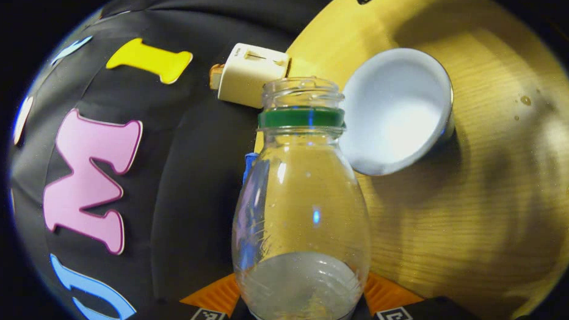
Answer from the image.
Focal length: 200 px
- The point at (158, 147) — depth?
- I'd say 0.438 meters.
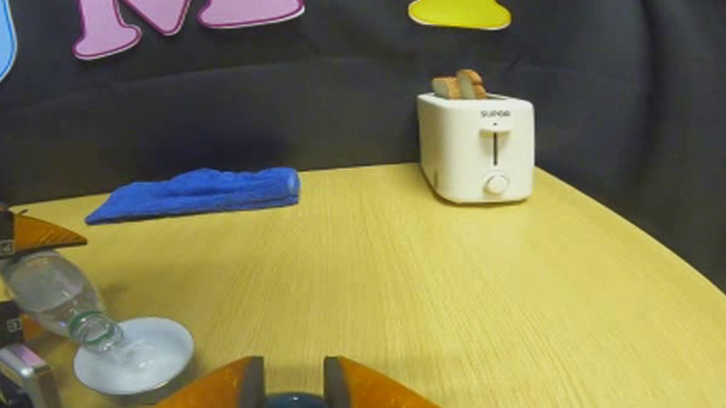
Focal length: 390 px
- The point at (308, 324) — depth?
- I'd say 0.301 meters.
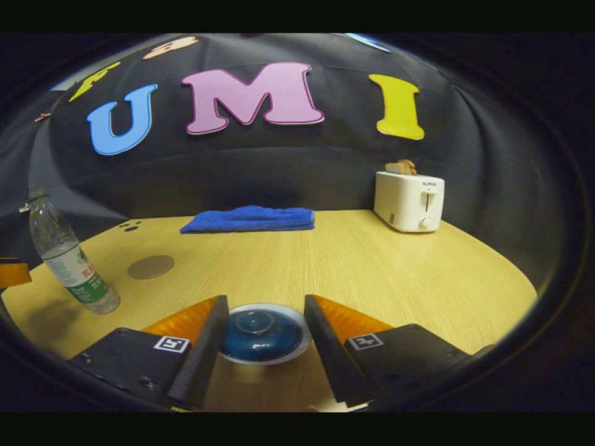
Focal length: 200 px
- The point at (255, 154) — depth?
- I'd say 0.541 meters.
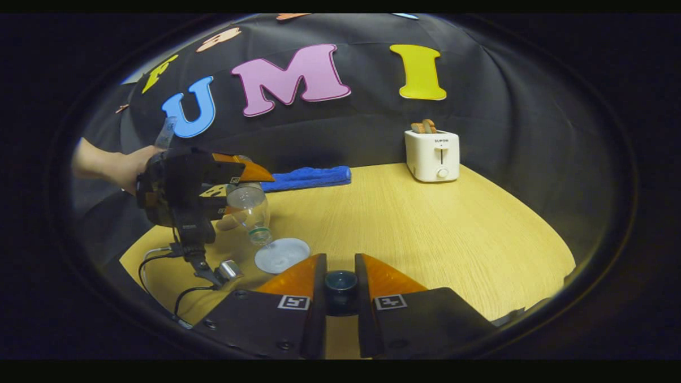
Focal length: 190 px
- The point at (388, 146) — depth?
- I'd say 0.651 meters.
